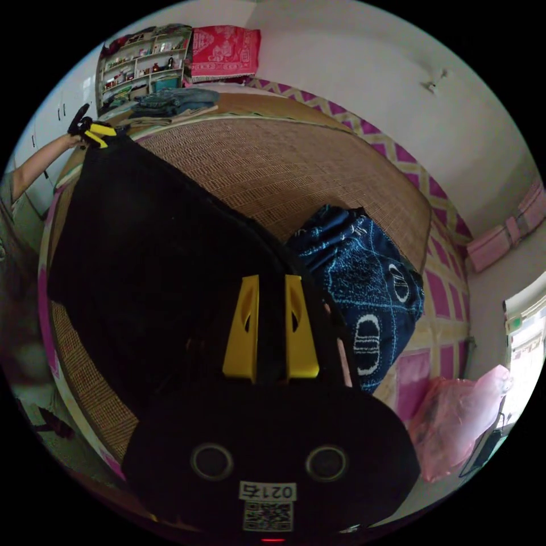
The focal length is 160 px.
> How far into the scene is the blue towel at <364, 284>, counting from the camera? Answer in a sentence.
The distance between the lens and the blue towel at <364, 284> is 211 millimetres.
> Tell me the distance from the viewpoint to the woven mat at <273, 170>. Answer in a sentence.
In this image, the depth of the woven mat at <273, 170> is roughly 364 millimetres.
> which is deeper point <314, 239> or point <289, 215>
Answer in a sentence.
Of point <314, 239> and point <289, 215>, the one sitting further away is point <289, 215>.
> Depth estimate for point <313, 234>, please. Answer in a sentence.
The distance from the camera to point <313, 234> comes out to 223 millimetres.
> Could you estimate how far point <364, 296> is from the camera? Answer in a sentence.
From the lens, point <364, 296> is about 202 millimetres away.
